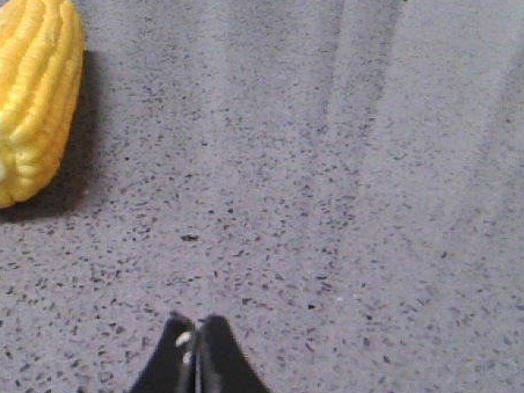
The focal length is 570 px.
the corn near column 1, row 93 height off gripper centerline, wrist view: up by 3.8 cm
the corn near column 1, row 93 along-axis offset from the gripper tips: 9.6 cm
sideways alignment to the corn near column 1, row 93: left by 6.5 cm
